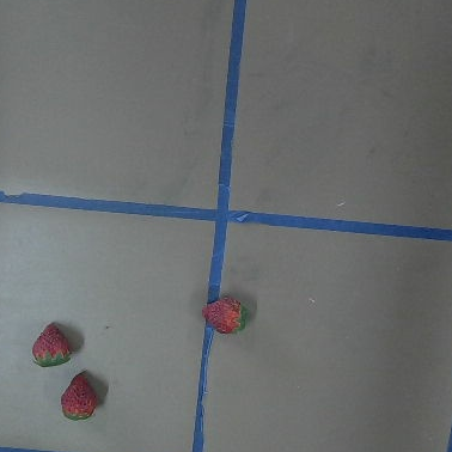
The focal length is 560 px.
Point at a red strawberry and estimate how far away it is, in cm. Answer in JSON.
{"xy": [78, 399], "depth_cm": 48.7}
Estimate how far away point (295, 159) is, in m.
0.478
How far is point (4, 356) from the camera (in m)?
0.507
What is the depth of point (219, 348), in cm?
50.6
